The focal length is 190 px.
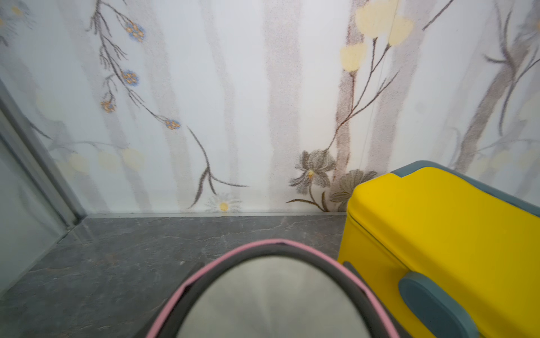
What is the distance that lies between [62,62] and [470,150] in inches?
27.26

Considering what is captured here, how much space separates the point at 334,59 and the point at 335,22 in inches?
1.70

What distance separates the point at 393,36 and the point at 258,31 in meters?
0.20

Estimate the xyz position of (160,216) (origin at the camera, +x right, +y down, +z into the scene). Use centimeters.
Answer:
(-22.3, 9.1, 36.9)

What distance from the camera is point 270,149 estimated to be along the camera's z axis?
348mm

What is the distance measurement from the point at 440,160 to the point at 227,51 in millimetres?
427

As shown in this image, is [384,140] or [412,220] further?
[384,140]

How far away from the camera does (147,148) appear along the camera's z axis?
337 mm

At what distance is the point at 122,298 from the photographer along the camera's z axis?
0.24m

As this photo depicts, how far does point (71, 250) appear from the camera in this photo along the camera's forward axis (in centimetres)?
29.5

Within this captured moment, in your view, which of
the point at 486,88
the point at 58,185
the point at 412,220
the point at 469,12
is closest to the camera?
the point at 412,220

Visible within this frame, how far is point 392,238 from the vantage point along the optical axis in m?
0.16

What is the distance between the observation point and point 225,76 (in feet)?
0.95

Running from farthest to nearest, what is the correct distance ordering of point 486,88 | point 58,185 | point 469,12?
point 58,185, point 486,88, point 469,12

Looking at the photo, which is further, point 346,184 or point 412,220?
point 346,184

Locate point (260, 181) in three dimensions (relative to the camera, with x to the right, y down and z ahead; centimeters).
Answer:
(-2.7, 2.7, 37.7)

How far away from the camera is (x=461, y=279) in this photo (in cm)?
12.6

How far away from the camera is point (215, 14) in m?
0.25

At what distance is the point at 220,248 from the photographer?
0.993 feet

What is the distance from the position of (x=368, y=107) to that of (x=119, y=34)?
38.4 centimetres

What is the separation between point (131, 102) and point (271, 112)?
226 mm

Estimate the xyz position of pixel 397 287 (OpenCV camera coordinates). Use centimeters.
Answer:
(11.1, 10.2, 17.0)

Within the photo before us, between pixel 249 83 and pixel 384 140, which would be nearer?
pixel 249 83
